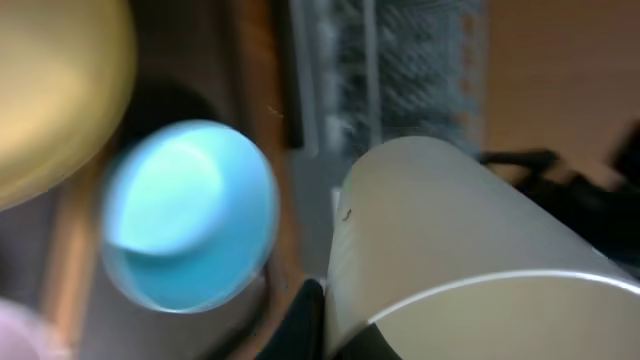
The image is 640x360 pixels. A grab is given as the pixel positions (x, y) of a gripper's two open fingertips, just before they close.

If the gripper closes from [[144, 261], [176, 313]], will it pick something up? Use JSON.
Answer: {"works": false, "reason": "slips"}

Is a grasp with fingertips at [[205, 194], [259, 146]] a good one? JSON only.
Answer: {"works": true}

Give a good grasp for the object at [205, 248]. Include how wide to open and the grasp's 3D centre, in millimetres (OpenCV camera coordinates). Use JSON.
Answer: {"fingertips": [[167, 248], [167, 323]], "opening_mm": 53, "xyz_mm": [-104, 71, 216]}

